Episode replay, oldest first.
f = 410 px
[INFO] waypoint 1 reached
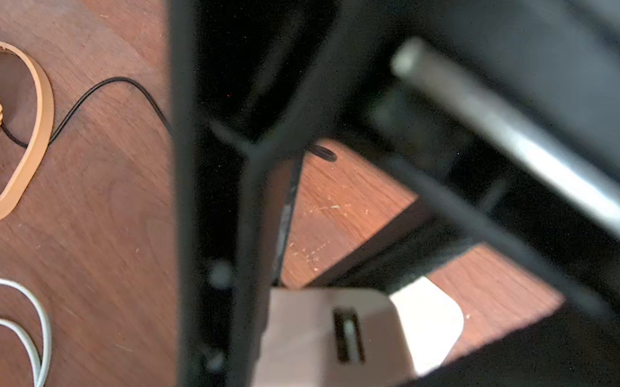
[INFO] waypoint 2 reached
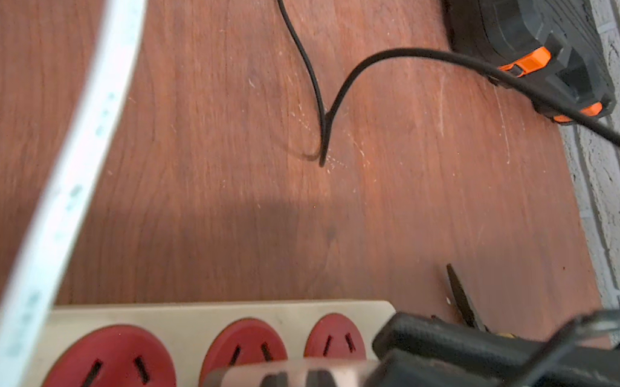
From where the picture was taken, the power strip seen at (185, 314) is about 12.0cm away.
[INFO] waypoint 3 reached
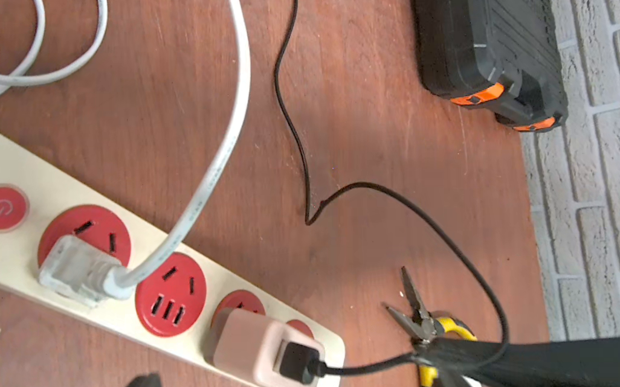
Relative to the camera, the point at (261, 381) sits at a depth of 18.0cm.
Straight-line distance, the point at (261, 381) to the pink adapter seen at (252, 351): 1.2cm.
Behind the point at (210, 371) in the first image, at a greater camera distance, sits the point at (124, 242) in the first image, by 21.0cm.
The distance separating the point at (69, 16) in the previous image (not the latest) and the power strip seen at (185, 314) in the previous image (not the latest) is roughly 10.4cm.
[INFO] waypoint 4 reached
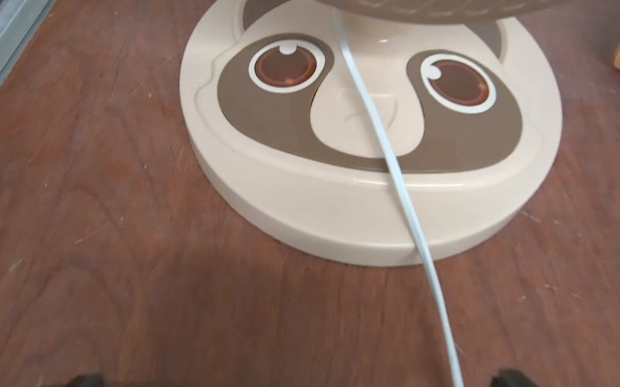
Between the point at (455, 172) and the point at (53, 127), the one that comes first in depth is the point at (455, 172).
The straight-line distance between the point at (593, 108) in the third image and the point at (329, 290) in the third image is 61.7cm.
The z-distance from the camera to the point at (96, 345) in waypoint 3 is 19.8cm.
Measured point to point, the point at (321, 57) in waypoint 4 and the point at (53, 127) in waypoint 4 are 15.8cm apart.
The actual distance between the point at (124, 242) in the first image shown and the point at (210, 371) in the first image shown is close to 23.6cm.
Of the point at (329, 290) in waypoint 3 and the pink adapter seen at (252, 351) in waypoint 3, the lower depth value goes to the pink adapter seen at (252, 351) in waypoint 3.
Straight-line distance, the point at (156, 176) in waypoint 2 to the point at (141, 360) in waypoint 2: 6.4cm.
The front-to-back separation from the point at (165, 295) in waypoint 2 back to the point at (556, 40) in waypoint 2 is 21.2cm.
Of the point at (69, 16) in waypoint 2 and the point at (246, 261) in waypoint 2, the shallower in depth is the point at (69, 16) in waypoint 2.
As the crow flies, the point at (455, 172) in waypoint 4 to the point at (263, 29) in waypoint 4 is 13.1cm.
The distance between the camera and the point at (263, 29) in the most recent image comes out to 23.2cm.
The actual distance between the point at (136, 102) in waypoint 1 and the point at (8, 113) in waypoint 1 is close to 10.5cm.
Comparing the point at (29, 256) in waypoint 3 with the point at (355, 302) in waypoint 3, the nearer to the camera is the point at (29, 256) in waypoint 3.
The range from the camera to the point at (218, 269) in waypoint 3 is 21.9cm.
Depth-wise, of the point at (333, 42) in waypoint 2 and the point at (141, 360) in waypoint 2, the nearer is the point at (141, 360) in waypoint 2.
